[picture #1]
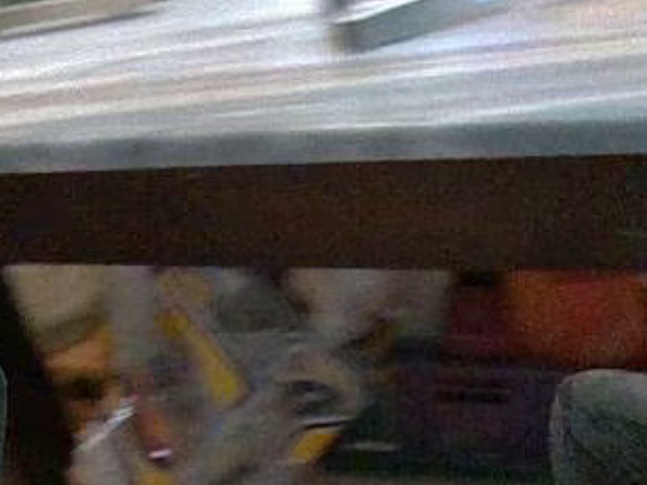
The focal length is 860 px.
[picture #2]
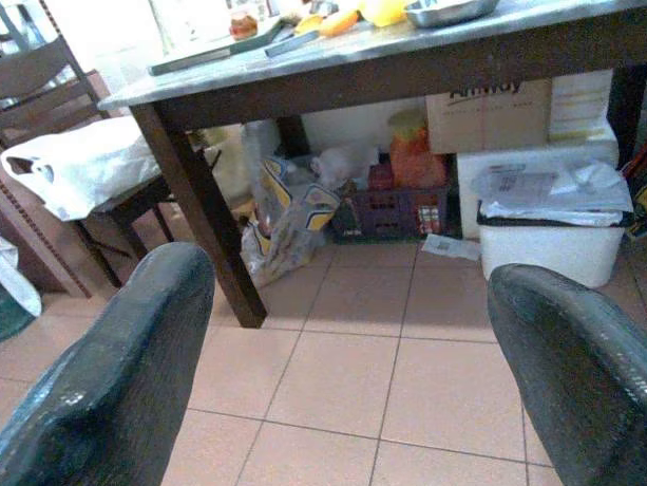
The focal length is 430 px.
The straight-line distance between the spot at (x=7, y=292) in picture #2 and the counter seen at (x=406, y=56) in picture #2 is 156 cm.
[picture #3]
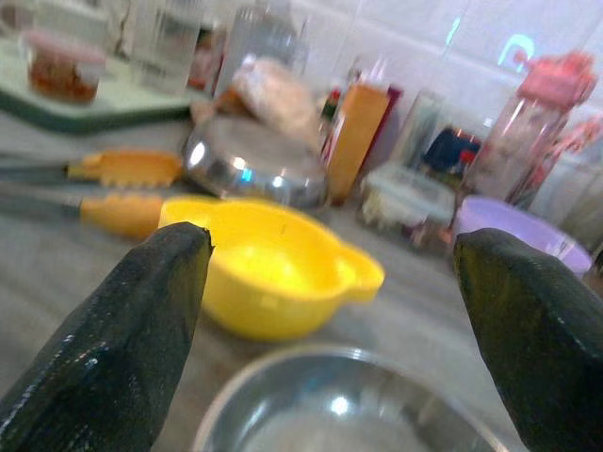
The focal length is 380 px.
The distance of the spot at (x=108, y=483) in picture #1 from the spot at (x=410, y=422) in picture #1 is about 36 cm.
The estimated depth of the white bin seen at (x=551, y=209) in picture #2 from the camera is 90 cm.
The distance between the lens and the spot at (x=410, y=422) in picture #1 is 102 cm.
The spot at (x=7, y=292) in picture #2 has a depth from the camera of 149 cm.
